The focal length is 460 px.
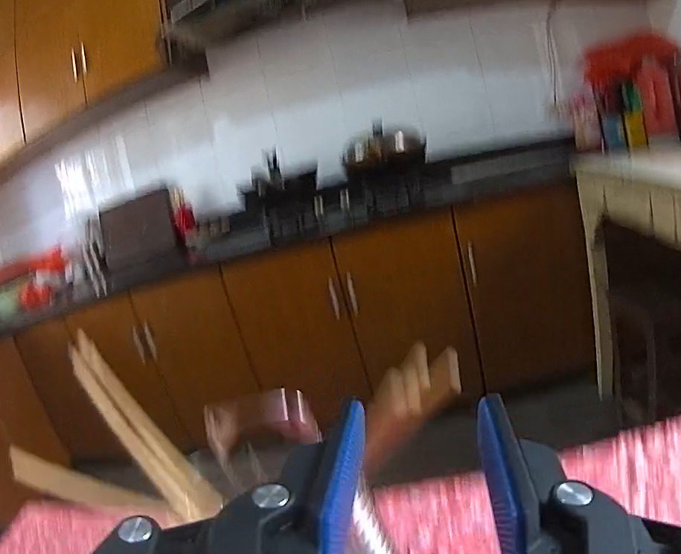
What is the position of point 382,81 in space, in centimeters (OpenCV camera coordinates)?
(14.6, -78.3, 171.3)

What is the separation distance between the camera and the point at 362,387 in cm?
146.6

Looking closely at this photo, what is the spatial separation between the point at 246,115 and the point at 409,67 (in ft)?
2.265

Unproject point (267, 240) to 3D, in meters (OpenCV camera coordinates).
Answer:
(-0.231, -0.116, 1.429)

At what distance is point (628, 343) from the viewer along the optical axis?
3.652ft

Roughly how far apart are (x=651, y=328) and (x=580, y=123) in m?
1.042

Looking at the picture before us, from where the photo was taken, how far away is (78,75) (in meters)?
1.472

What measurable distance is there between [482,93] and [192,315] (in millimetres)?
1372

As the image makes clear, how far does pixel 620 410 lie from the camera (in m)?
1.164

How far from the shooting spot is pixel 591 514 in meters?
0.062

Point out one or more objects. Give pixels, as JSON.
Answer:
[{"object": "wire utensil holder", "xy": [259, 446]}]

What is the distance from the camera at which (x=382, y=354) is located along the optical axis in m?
1.426

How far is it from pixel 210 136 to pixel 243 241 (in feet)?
2.085

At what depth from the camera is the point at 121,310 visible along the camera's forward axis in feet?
4.858

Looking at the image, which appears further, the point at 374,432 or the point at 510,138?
the point at 510,138

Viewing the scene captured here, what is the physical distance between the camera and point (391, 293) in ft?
4.479

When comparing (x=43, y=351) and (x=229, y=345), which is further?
(x=43, y=351)

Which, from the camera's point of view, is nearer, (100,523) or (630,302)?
(100,523)
